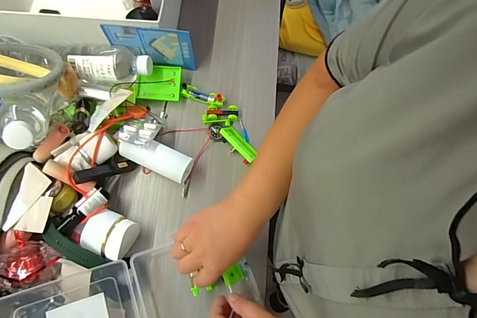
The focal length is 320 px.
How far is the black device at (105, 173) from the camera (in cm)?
49.8
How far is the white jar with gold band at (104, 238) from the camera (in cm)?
48.0
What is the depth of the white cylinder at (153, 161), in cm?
51.8
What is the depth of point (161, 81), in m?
0.552
